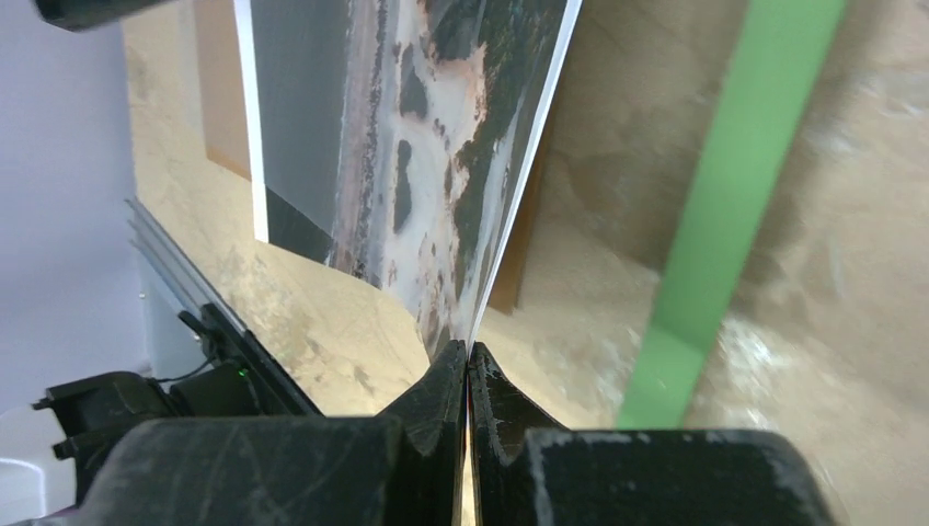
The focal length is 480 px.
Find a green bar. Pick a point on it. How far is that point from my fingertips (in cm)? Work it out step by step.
Where the fingertips would meet: pixel (467, 353), depth: about 14.8 cm
Green bar: pixel (788, 30), depth: about 11.8 cm
Ahead = object depth - fingertip depth = 11.8 - 14.8 = -3.0 cm
Right of the fingertips: about 8.1 cm
Down from the fingertips: about -8.6 cm
Total distance = sqrt(ahead^2 + right^2 + down^2) = sqrt((-3.0)^2 + 8.1^2 + (-8.6)^2) = 12.2 cm
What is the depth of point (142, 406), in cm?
36.1
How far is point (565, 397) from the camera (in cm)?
21.6
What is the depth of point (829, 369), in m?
0.15
